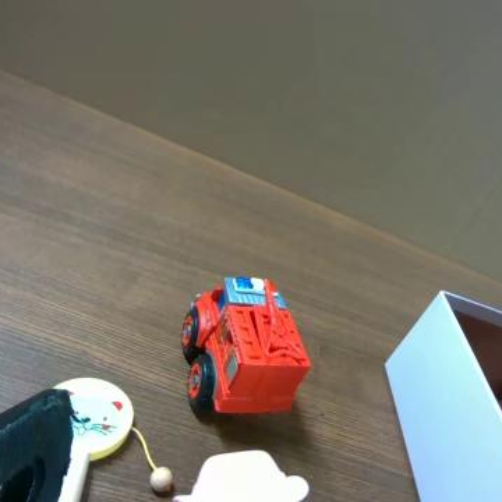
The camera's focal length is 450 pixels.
With respect to the white toy @ 240,476, the fingertips show up on the right side of the frame.
In image terms, the vertical direction the red toy @ 243,346 must move to reach the white toy @ 240,476 is down.
The gripper backs away from the red toy @ 243,346 by moving to the right.
